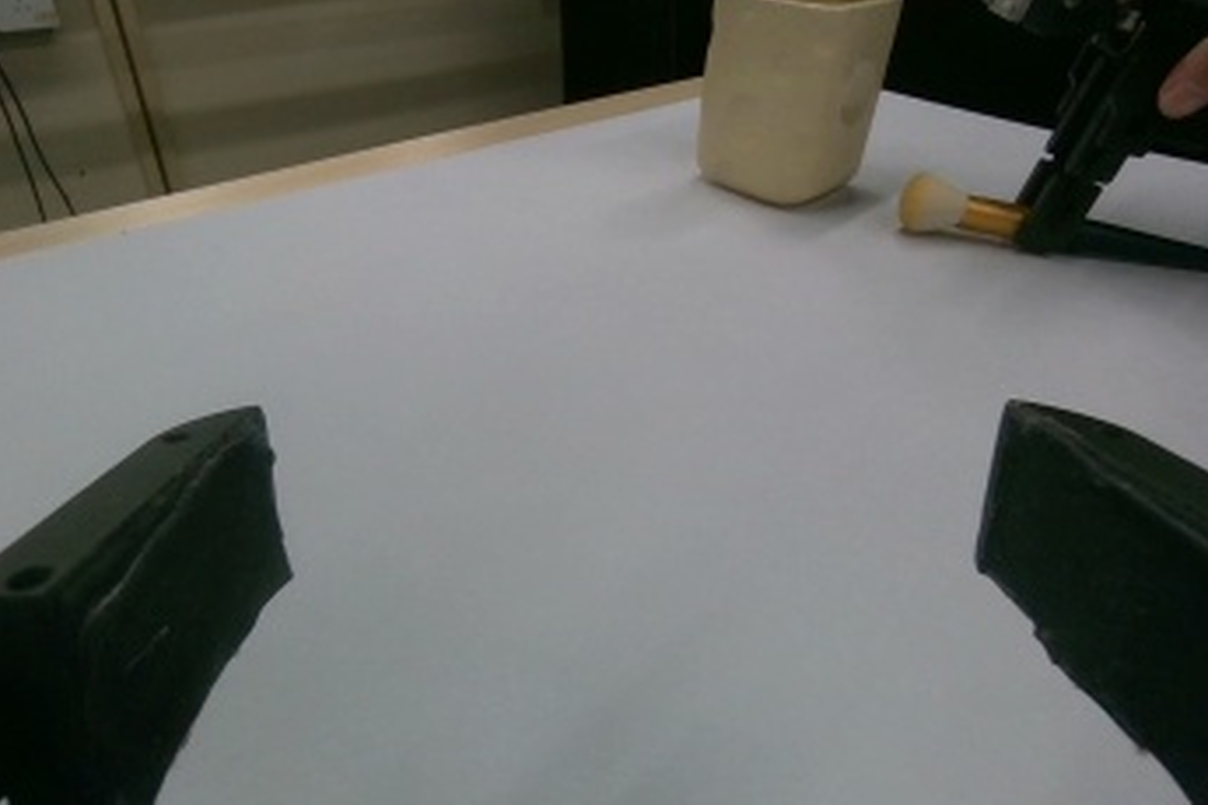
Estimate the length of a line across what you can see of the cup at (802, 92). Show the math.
Actual size ≈ 9.4 cm
Opposite edges: (703, 77), (873, 103)
Size in the image = √((873 - 703)² + (103 - 77)²) = 172 px
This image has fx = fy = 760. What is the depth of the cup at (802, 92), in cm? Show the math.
Distance from the camera = focal length · actual size / size in the image = 760 · 9.4 / 172 = 41.5 cm
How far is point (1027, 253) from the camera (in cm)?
39.9
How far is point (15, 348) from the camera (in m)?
0.305
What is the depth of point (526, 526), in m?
0.232
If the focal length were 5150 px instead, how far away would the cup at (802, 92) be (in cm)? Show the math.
Distance from the camera = focal length · actual size / size in the image = 5150 · 9.4 / 172 = 281.5 cm
